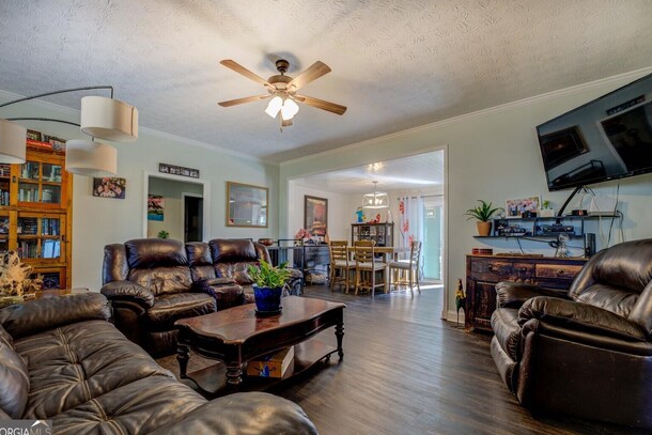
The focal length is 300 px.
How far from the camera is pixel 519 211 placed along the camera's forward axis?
11.1 ft

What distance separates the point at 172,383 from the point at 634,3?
342 cm

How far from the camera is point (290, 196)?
6281 mm

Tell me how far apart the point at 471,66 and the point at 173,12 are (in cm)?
242

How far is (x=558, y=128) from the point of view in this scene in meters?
2.93

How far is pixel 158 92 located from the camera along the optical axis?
10.7 ft

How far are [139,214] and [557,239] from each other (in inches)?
205

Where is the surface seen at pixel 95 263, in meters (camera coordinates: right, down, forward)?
(-2.97, 0.59, 3.94)

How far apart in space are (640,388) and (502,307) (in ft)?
2.97

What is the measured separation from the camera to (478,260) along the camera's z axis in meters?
3.30

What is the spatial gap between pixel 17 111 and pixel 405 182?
21.4 ft

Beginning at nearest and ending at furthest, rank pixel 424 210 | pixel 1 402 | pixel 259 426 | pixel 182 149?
1. pixel 259 426
2. pixel 1 402
3. pixel 182 149
4. pixel 424 210

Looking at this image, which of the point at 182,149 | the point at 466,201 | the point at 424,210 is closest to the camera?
the point at 466,201

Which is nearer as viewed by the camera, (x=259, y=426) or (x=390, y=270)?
(x=259, y=426)

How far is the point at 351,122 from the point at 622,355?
133 inches

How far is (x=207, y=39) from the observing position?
2.36 meters

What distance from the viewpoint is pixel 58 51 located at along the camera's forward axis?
2544 millimetres

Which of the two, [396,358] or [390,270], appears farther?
[390,270]

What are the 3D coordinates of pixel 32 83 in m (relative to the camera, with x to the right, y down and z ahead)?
(-3.03, -1.38, 3.14)

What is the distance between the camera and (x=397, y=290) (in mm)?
6188

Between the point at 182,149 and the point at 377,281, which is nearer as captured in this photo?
the point at 182,149

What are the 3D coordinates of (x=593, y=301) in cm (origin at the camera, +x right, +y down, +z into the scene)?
(186, 59, 213)

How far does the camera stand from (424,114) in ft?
12.4
